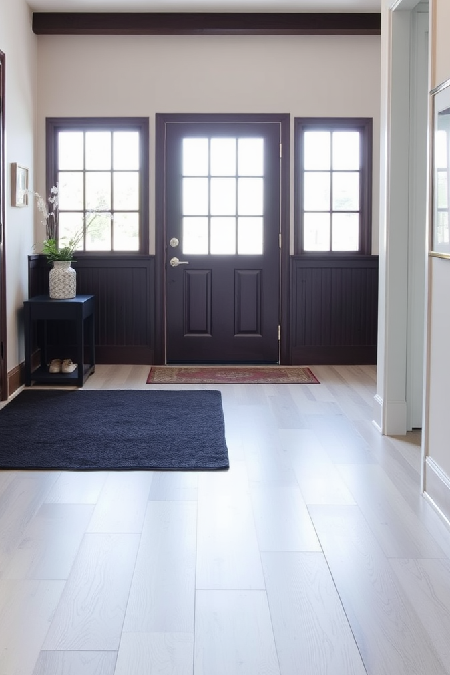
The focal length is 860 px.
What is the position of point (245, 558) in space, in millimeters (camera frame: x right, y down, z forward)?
(71, 774, 3034)

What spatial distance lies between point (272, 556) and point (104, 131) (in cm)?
509

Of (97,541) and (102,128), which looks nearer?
(97,541)

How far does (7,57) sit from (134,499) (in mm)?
3643

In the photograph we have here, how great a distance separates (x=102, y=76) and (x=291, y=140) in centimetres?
169

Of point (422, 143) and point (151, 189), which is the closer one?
point (422, 143)

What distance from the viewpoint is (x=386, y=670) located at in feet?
7.43

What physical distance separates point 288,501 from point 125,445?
1184 millimetres

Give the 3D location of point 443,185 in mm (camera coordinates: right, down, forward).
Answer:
(914, -636, 3629)

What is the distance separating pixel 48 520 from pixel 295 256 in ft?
14.4

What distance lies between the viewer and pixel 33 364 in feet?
22.7

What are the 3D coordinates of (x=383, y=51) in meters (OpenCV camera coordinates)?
(0.93, -1.68, 5.06)

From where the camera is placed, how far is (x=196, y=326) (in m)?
7.43

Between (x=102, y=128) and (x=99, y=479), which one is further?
(x=102, y=128)

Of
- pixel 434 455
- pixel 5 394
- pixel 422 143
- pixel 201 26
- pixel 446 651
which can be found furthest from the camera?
pixel 201 26

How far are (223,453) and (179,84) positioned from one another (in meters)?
3.96

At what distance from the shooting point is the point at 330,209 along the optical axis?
741 centimetres

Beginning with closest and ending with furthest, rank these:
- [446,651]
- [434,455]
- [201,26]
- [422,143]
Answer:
[446,651] < [434,455] < [422,143] < [201,26]

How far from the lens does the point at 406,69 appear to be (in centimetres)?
479

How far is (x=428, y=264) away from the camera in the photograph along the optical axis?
3.82 metres

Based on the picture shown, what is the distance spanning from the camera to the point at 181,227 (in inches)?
290

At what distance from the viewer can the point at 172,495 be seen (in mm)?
3745

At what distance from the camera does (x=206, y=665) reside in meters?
2.27
